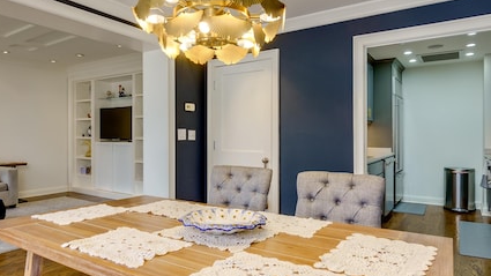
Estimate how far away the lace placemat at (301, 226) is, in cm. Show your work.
Opposite edges: (263, 213), (331, 222)
Real size ≈ 33.5 cm
Size in the image = √((331 - 263)² + (222 - 213)²) = 69 px
Focal length ≈ 330 px
Depth = focal length × real size / size in the image = 330 × 33.5 / 69 = 160.2 cm
